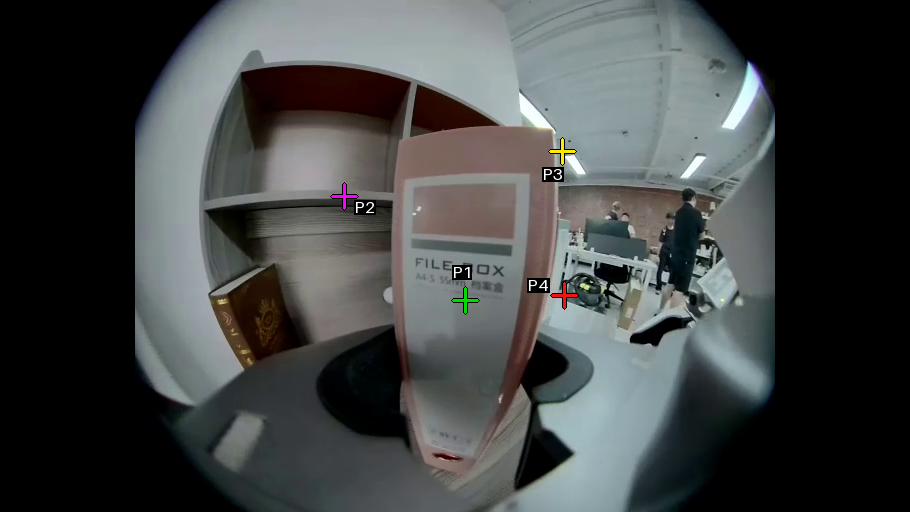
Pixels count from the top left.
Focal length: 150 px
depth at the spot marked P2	160 mm
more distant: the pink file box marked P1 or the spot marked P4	The spot marked P4
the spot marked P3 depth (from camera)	2698 mm
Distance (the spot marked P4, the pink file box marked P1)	2563 mm
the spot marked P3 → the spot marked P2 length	4299 mm
